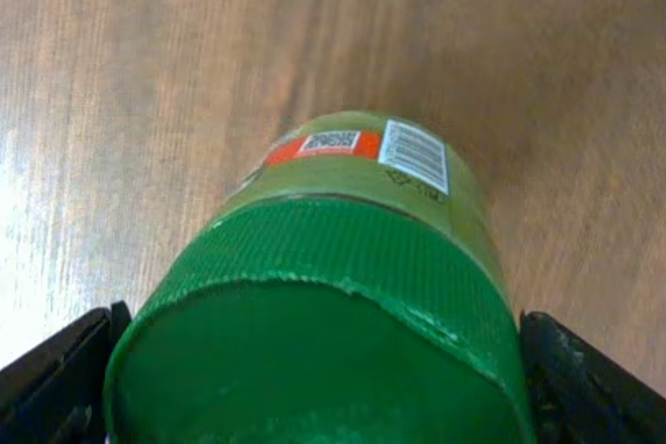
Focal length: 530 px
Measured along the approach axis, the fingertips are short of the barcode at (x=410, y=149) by 3 centimetres.
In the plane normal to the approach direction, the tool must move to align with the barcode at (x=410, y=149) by 2 centimetres to the right and 2 centimetres up.
